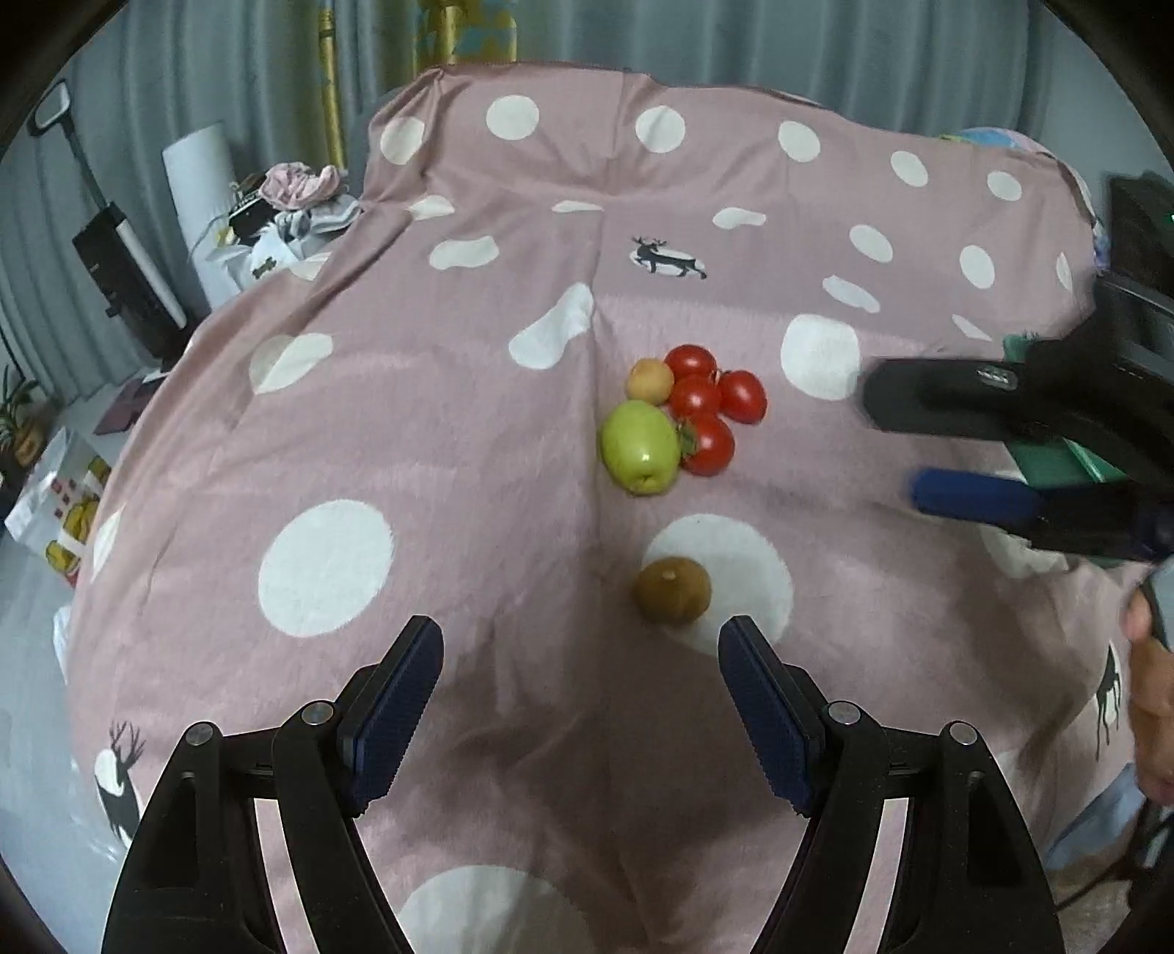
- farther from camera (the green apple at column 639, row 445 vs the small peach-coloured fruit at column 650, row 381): the small peach-coloured fruit
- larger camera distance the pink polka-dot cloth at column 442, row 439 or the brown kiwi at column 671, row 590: the pink polka-dot cloth
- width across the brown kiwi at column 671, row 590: 1.2 inches
